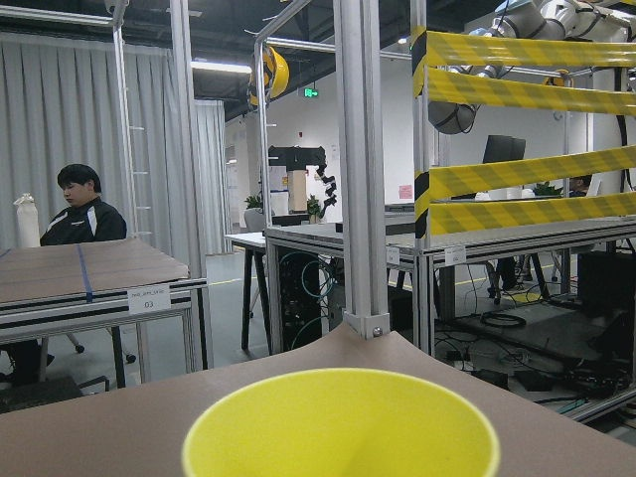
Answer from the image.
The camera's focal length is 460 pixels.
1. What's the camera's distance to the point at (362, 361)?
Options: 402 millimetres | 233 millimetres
402 millimetres
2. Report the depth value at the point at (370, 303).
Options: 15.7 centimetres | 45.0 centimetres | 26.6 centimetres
45.0 centimetres
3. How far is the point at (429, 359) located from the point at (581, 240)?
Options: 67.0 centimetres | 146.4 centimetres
146.4 centimetres
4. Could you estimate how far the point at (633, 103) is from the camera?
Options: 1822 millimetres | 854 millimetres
1822 millimetres
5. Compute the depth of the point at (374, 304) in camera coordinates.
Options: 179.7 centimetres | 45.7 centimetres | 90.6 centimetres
45.7 centimetres
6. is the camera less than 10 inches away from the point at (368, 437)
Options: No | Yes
Yes
